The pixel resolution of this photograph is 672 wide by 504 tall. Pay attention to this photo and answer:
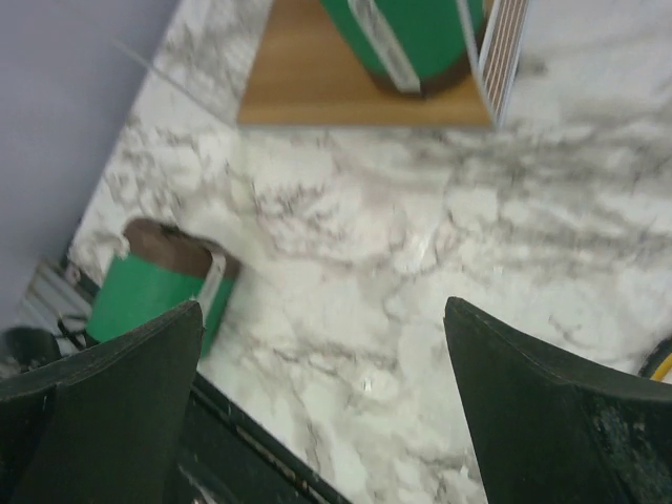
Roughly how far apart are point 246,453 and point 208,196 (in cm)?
28.3

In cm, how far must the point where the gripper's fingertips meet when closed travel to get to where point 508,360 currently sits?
7.3

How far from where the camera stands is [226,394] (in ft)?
1.35

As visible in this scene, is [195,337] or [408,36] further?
[408,36]

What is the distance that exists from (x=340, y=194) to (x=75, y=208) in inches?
19.48

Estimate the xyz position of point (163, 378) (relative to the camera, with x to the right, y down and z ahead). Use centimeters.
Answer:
(-4.9, 3.4, 11.3)

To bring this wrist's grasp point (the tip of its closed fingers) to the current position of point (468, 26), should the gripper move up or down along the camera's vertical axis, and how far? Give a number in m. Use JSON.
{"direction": "up", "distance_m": 0.160}

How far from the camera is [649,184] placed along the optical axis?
0.27 m

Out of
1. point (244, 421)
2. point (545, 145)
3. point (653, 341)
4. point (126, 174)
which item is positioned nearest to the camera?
point (653, 341)

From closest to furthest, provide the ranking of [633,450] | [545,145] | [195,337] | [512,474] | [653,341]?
[633,450]
[512,474]
[195,337]
[653,341]
[545,145]

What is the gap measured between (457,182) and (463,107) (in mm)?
62

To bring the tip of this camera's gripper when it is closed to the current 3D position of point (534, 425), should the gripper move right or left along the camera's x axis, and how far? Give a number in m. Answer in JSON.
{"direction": "right", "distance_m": 0.044}

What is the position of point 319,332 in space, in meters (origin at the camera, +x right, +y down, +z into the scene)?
(-0.017, 0.071, 0.375)

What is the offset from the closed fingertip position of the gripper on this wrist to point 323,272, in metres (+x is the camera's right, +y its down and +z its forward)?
(-0.008, -0.003, 0.237)

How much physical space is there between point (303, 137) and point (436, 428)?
1.000ft

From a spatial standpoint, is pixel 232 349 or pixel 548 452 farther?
pixel 232 349

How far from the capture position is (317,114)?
0.41 metres

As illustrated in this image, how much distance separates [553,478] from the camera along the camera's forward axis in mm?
73

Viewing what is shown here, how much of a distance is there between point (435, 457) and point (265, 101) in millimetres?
387

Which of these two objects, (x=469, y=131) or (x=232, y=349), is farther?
(x=232, y=349)

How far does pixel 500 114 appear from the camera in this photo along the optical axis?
1.069 ft

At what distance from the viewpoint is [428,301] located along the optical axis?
33.2cm

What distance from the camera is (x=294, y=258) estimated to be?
0.41 metres

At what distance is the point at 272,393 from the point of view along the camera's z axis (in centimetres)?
38.5

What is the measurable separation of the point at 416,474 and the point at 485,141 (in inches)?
10.52

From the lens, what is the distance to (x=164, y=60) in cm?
60.1

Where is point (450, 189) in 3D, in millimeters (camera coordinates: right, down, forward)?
(93, -54, 343)
